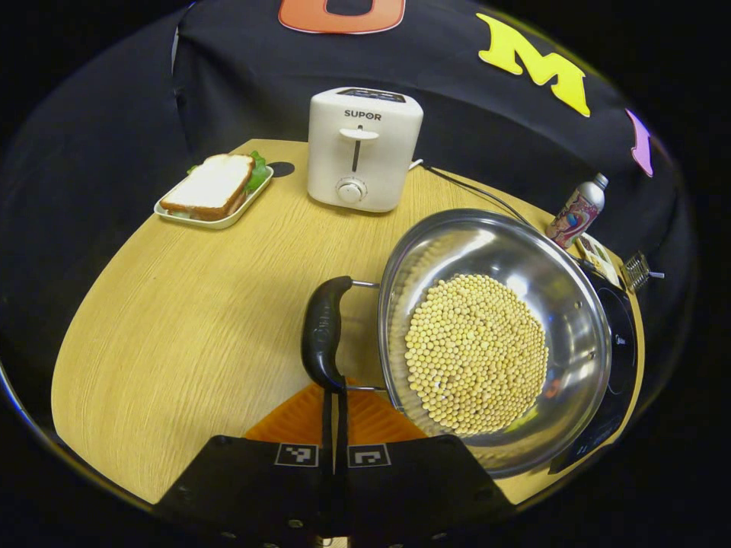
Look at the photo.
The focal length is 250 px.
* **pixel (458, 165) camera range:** 51.7 centimetres
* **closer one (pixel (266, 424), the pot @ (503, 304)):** pixel (266, 424)
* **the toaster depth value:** 22.3 centimetres
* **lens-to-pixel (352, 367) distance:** 18.6 centimetres
